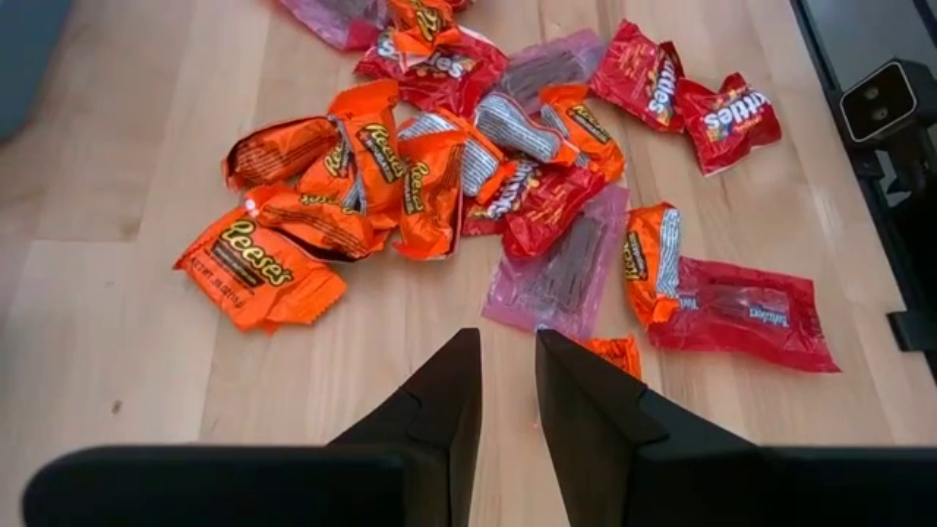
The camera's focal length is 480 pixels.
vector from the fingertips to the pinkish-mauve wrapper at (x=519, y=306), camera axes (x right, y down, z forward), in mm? (16, 2, 154)
